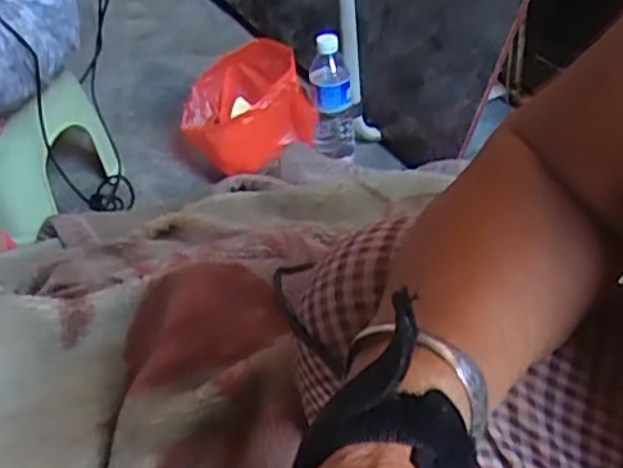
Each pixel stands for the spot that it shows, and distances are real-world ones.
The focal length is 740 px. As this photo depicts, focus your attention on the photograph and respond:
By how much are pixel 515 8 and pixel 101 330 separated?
76.2cm

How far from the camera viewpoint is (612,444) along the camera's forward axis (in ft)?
1.144

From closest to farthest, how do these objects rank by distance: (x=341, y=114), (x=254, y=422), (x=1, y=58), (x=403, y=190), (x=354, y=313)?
(x=354, y=313), (x=254, y=422), (x=1, y=58), (x=403, y=190), (x=341, y=114)

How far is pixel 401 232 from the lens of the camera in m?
0.374

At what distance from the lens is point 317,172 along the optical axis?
46.08 inches

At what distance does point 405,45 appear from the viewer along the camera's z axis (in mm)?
1296

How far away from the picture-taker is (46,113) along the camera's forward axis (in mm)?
1046

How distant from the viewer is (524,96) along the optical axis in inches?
56.20

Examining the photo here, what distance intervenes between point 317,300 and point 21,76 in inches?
27.01

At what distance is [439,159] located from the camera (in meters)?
1.148

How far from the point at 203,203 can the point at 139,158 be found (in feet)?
1.345

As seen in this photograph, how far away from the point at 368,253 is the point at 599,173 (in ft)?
0.389

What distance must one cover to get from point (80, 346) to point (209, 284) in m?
0.113

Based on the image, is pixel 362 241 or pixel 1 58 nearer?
pixel 362 241

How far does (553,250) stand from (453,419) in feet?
0.361

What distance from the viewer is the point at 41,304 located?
0.578 m

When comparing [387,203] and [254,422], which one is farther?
[387,203]

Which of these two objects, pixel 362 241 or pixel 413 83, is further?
pixel 413 83

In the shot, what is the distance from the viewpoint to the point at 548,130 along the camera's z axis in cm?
33.2

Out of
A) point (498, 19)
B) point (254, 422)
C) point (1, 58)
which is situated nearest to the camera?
point (254, 422)

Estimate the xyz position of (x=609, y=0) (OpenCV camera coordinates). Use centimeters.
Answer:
(56.7, -44.4, 138.6)

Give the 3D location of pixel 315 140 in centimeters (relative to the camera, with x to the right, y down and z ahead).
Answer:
(0.7, -15.4, 121.5)

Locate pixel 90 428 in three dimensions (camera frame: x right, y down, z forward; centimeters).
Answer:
(-17.3, 15.2, 58.5)
